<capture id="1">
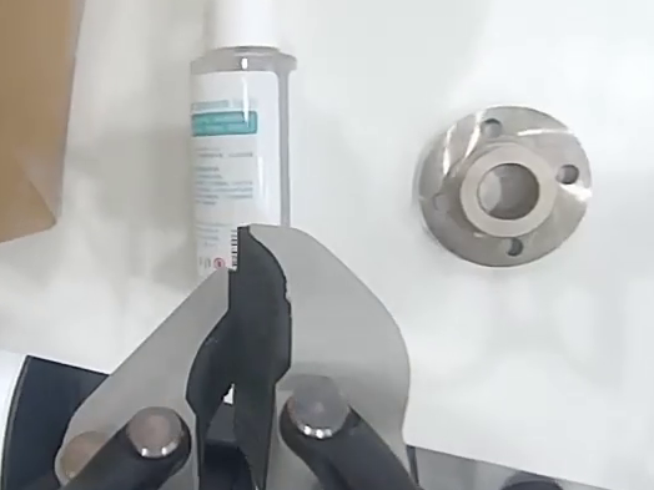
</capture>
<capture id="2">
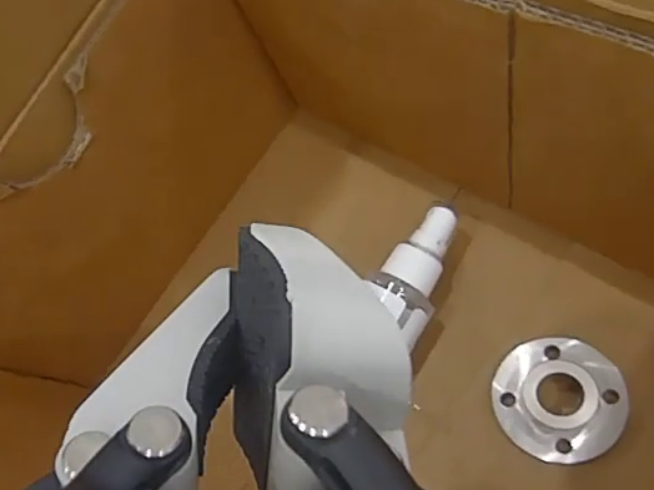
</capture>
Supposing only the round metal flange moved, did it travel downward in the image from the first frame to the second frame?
Yes.
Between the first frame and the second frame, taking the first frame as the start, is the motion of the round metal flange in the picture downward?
Yes.
